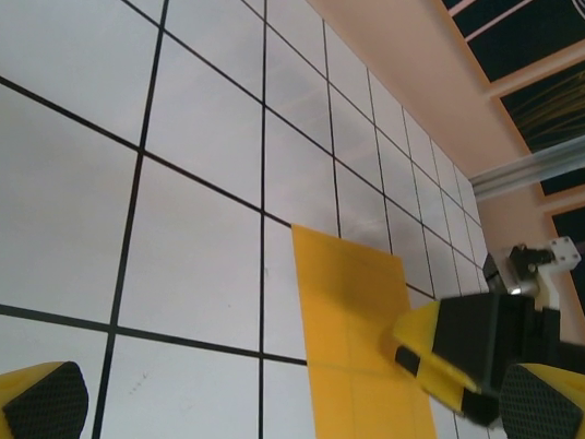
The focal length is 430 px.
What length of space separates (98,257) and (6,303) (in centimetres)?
4.4

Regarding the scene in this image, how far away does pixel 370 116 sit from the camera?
0.54m

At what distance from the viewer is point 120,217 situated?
21.8 cm

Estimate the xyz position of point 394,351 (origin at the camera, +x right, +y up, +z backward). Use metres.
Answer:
(0.094, -0.122, -0.399)

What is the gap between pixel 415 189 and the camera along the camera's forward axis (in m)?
0.58

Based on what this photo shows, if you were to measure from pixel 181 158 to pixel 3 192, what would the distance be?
105mm

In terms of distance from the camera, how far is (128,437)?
0.19 meters

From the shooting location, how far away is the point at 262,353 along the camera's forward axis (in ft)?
0.87

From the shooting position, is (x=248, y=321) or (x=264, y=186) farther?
(x=264, y=186)

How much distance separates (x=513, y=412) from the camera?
0.292 feet

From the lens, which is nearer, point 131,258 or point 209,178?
point 131,258

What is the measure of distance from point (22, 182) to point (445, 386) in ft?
1.05

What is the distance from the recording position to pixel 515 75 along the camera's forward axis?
65.8 cm

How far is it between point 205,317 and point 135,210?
70mm

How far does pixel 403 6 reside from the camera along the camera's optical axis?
54.0cm

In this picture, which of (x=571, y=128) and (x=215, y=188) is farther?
(x=571, y=128)

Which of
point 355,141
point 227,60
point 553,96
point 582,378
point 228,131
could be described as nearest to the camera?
point 582,378

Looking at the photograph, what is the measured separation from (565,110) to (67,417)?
33.57 inches

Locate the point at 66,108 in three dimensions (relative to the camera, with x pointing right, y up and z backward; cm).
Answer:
(-11.3, 5.5, -21.3)

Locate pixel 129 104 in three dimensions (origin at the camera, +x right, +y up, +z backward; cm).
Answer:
(-9.3, 6.6, -24.5)

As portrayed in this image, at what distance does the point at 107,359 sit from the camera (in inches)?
7.49

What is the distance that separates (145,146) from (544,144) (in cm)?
80.3

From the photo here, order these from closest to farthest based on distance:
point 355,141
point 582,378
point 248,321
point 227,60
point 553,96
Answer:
point 582,378, point 248,321, point 227,60, point 355,141, point 553,96
